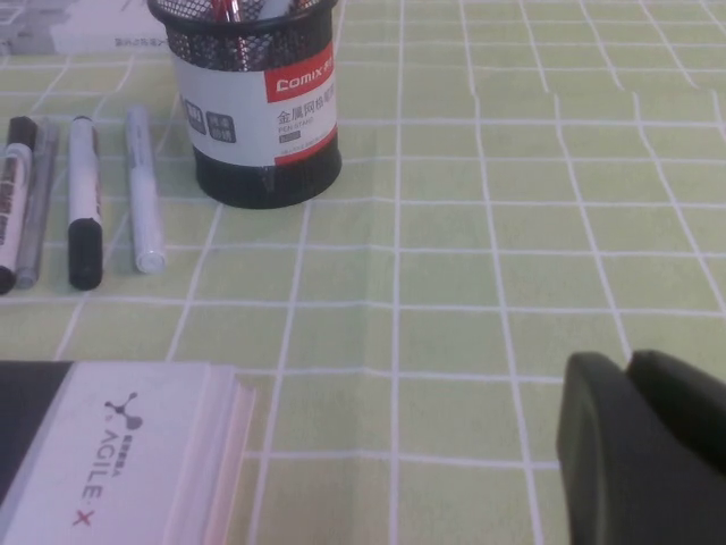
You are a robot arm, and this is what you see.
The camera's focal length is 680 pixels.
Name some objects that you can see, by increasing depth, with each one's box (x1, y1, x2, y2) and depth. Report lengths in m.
1. white book: [0, 362, 254, 545]; 0.239 m
2. black mesh pen holder: [147, 0, 341, 209]; 0.322 m
3. marker pen: [68, 117, 103, 291]; 0.328 m
4. marker pen: [17, 119, 59, 288]; 0.335 m
5. marker pen: [126, 106, 166, 274]; 0.340 m
6. white book: [0, 0, 168, 54]; 0.511 m

